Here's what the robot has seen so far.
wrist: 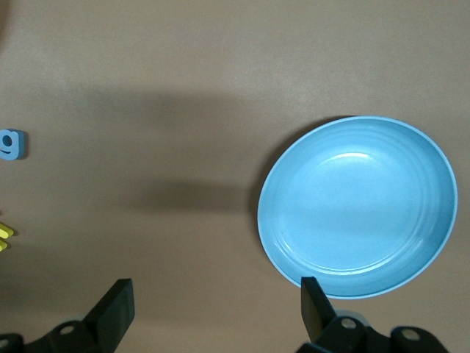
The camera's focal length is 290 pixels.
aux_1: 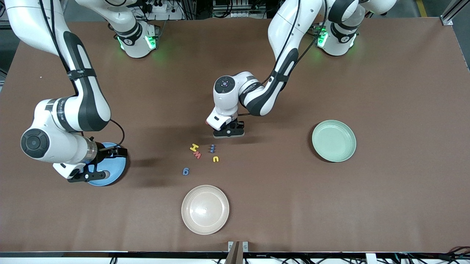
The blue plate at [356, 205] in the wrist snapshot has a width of 7.8 inches.
